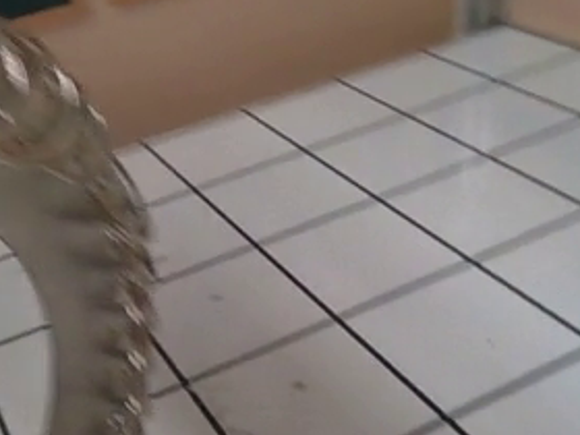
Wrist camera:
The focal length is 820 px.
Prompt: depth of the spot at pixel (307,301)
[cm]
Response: 50.5 cm.

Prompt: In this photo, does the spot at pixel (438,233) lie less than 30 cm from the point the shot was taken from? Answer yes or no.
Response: No.

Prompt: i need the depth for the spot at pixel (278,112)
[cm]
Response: 75.0 cm.

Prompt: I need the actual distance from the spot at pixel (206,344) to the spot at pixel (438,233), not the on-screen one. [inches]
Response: 7.1 in.

